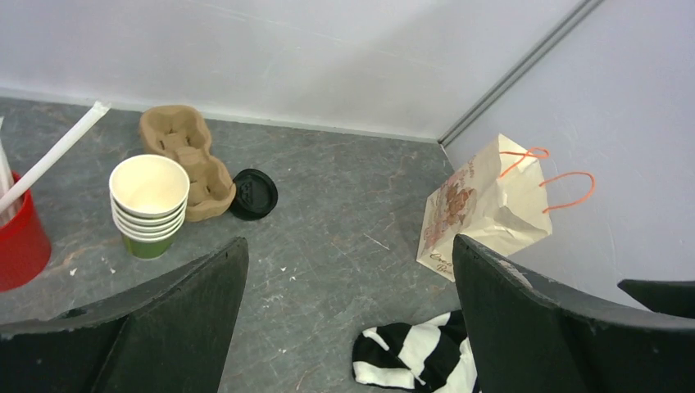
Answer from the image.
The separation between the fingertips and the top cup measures 0.397 m.
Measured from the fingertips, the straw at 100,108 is 0.357 m away.
